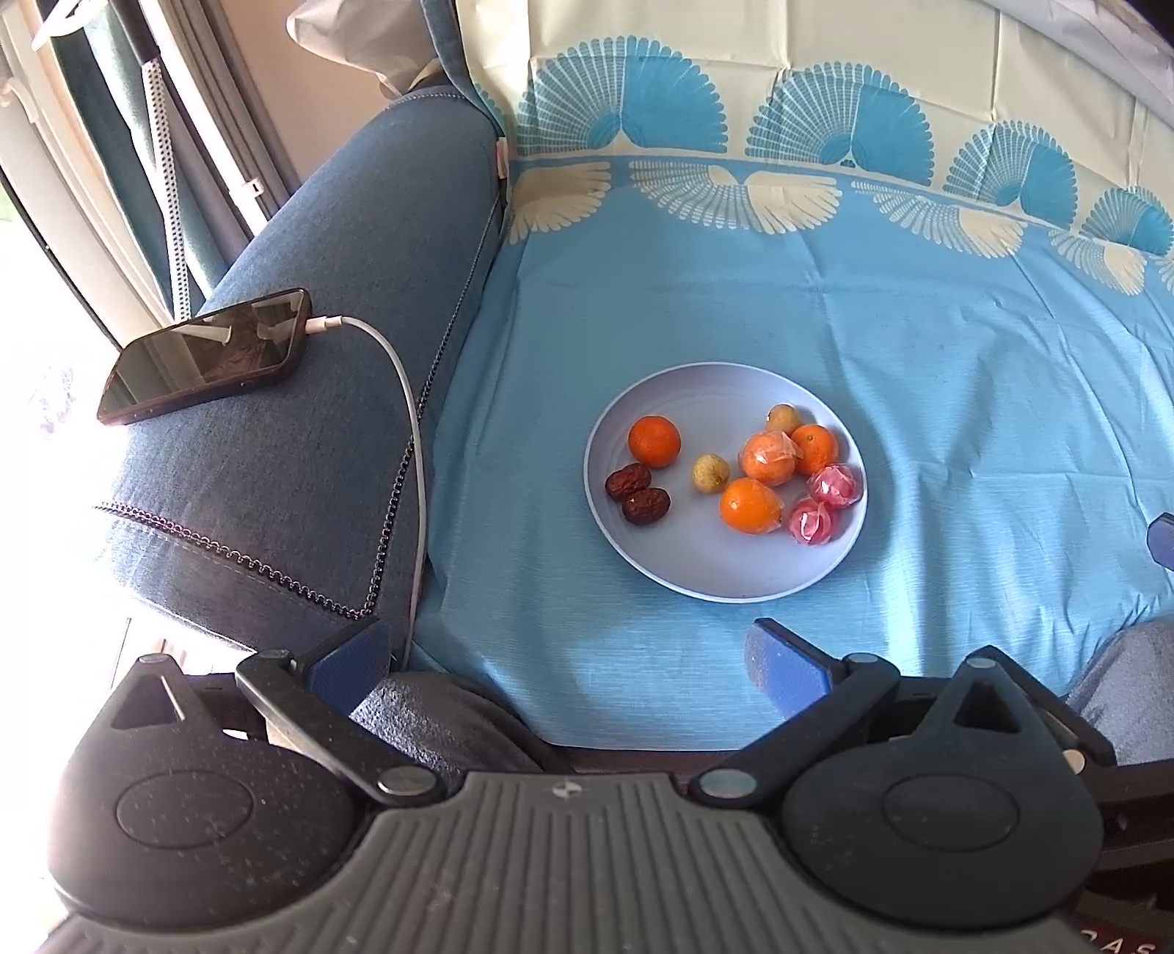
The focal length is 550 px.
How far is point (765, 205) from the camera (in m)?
0.559
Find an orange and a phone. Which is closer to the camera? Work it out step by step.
Orange: at (752, 508), depth ≈ 33.0 cm
Phone: at (246, 346), depth ≈ 27.4 cm
Comparison: 27.4 < 33.0
Answer: phone
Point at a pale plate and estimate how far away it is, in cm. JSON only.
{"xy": [715, 405], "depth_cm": 40.1}
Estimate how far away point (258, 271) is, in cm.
33.0
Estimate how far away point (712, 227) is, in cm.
54.4
